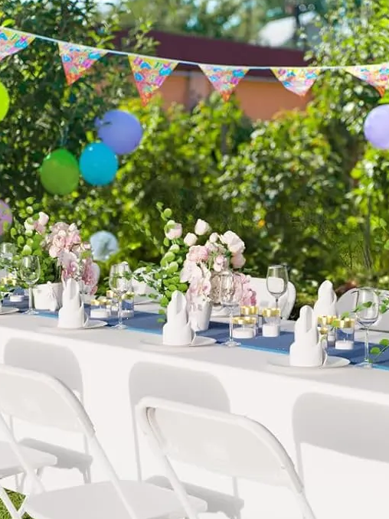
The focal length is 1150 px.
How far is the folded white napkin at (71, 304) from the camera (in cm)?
426.2
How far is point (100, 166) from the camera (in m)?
8.54
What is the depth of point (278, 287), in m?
4.05
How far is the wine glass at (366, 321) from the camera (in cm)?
361.9
